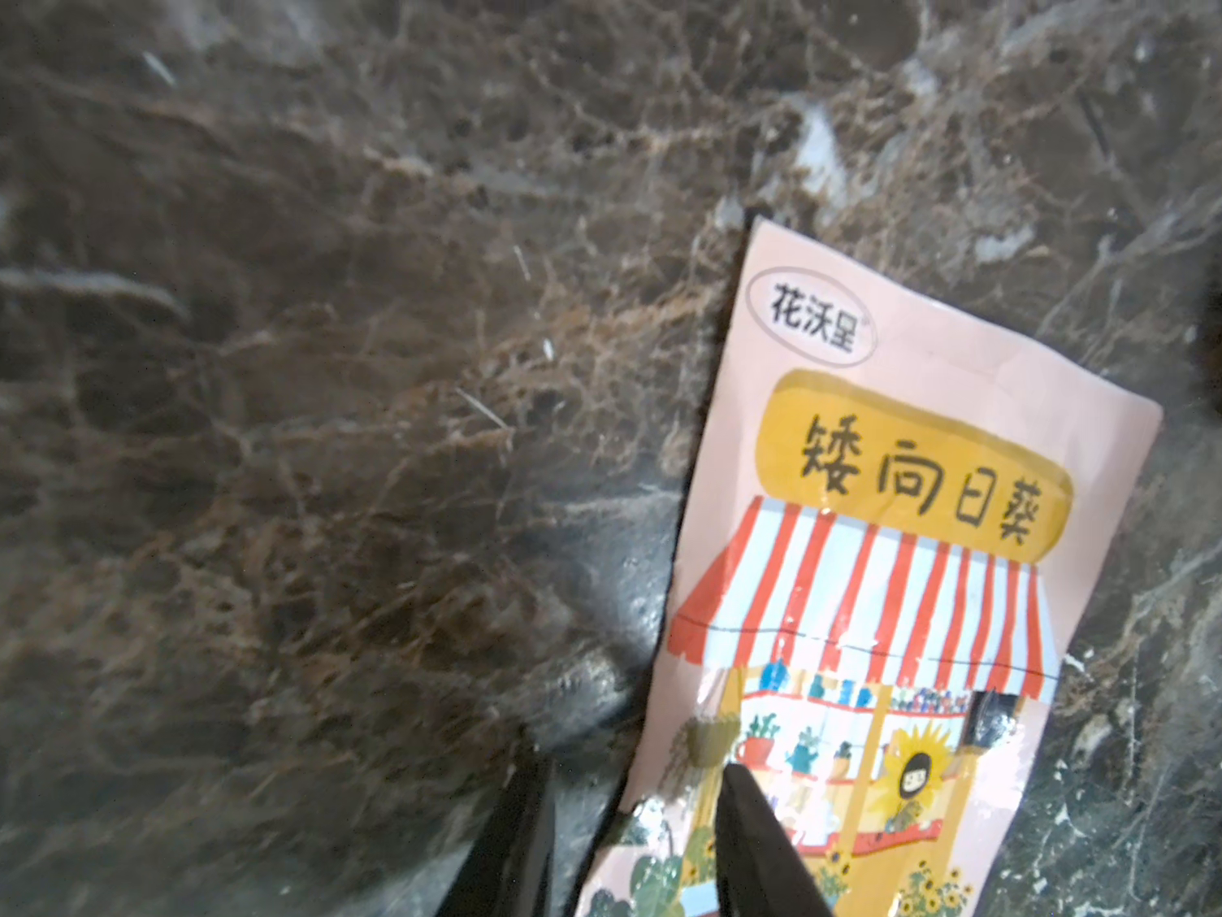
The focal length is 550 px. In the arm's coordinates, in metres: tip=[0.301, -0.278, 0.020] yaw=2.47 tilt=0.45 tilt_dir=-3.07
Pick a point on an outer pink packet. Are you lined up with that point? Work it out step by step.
Outer pink packet: pixel (920, 458)
Spot straight below the gripper: (614, 765)
Offset right in the picture: about 0.064 m
Offset up in the picture: about 0.052 m
Picture right, in the arm's axes = (cos(yaw), sin(yaw)) = (cos(2.47), sin(2.47)) = (-0.783, 0.622)
Picture up, in the arm's axes = (-sin(yaw), cos(yaw)) = (-0.622, -0.783)
Move = offset right * picture right + offset up * picture up = 0.064 * (-0.783, 0.622) + 0.052 * (-0.622, -0.783) = (-0.082, -0.001) m
Target = tip + move = (0.301, -0.278) + (-0.082, -0.001) = (0.219, -0.279) m
Distance to move = sqrt((-0.082)^2 + (-0.001)^2) = 0.082 m
Lined up (within 0.02 m)? 0.082 >= 0.02, so no
